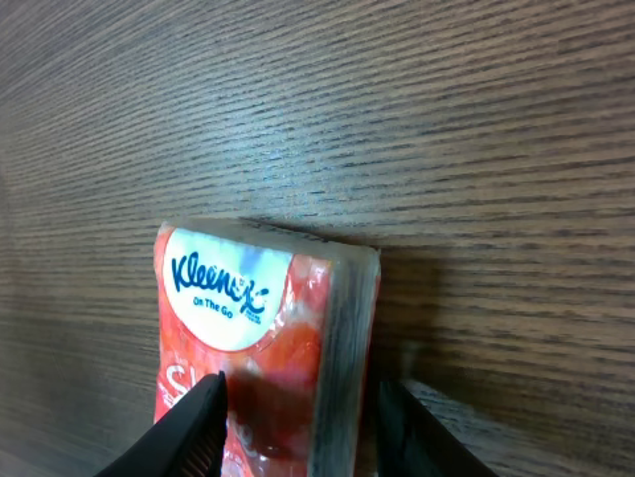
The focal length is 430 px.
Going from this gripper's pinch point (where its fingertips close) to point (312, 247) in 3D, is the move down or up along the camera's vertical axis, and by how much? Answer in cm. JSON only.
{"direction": "up", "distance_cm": 3.3}

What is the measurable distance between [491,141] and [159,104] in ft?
0.347

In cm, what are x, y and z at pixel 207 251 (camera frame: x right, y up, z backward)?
(-2.5, -0.3, -9.5)

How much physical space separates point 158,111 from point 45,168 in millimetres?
77

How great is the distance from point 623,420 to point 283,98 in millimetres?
105

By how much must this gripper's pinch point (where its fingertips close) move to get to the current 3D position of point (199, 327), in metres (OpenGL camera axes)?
(-0.023, 0.014, -0.003)

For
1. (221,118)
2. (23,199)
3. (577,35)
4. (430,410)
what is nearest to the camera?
(577,35)

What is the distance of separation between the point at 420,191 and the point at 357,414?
54 mm

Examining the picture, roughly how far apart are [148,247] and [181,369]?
6.1 centimetres

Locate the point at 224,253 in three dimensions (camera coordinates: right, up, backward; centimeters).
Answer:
(-2.0, -0.3, -9.2)

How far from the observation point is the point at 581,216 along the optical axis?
0.281ft

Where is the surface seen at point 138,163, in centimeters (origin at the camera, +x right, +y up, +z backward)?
(-6.4, 2.7, -15.0)

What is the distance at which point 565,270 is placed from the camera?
0.286 ft

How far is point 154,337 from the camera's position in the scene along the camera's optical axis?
15.5cm

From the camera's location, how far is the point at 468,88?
9.3 cm

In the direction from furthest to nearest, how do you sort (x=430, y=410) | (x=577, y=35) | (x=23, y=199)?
(x=23, y=199)
(x=430, y=410)
(x=577, y=35)

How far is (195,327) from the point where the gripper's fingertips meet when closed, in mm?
28

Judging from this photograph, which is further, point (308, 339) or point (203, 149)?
point (203, 149)

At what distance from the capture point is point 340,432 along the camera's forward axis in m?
0.095

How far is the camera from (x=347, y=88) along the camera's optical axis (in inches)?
4.23

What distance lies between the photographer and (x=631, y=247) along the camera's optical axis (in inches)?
3.21

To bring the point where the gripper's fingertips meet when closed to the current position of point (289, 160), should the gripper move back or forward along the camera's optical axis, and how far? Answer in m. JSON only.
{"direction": "forward", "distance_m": 0.023}

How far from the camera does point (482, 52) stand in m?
0.091

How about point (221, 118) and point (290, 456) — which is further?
point (221, 118)

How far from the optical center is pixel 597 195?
8.4 centimetres

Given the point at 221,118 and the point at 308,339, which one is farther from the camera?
the point at 221,118

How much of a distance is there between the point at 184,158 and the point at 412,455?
0.110 meters
